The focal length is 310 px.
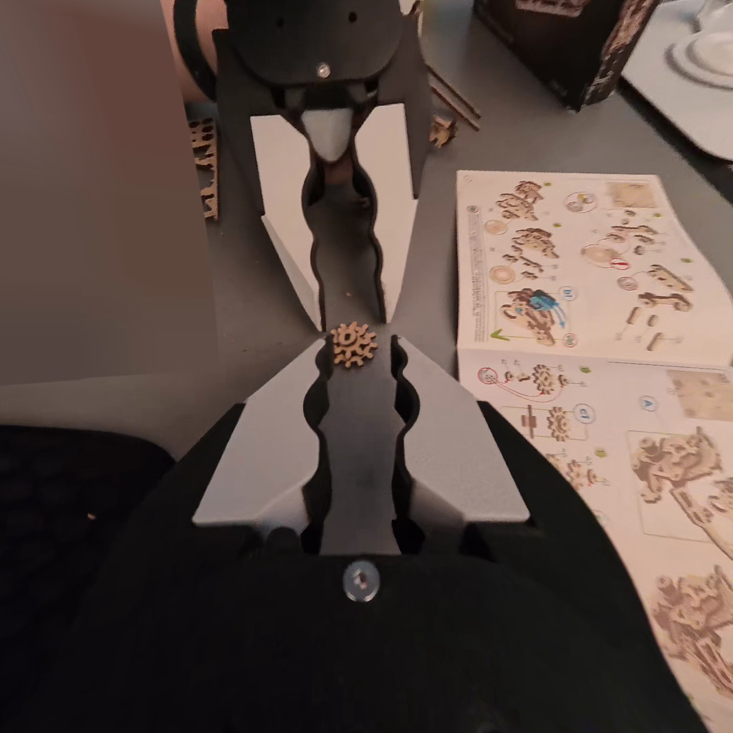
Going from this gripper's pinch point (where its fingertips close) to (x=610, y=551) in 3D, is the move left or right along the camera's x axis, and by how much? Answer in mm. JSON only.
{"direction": "right", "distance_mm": 47}

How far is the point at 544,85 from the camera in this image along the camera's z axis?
0.893 feet

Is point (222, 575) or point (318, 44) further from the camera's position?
point (318, 44)

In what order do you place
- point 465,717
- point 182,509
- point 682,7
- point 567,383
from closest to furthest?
point 465,717
point 182,509
point 567,383
point 682,7

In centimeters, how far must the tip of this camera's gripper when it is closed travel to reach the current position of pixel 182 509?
10.5

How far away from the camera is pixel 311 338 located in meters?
0.185

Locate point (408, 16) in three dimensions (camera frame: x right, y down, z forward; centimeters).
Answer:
(1.8, -15.3, 13.5)

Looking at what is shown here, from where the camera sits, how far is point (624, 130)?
243 millimetres

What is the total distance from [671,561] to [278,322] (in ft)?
0.727

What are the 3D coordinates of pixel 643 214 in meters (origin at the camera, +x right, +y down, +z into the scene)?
(0.185, -0.102, 0.206)

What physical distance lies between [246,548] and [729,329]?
9.54 inches

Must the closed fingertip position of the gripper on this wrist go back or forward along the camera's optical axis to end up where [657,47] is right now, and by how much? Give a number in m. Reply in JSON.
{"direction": "forward", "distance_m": 0.126}

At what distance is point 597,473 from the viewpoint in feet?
0.473

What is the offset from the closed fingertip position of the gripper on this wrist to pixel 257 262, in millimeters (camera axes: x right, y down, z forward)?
(-73, -58, 57)

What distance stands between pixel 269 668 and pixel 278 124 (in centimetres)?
18.2

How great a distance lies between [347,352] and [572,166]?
225 millimetres

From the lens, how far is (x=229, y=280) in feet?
0.674

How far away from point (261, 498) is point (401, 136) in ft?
0.536

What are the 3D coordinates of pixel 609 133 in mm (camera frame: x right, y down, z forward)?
(192, -184, 243)

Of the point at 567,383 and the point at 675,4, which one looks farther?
the point at 675,4

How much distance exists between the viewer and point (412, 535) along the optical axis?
0.140m

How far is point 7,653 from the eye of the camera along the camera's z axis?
0.116 metres

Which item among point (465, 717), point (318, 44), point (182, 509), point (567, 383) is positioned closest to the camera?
point (465, 717)

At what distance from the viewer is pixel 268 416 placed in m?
0.089

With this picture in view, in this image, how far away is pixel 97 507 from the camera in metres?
0.135

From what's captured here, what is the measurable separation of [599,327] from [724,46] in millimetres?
319

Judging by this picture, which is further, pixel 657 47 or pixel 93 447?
pixel 657 47
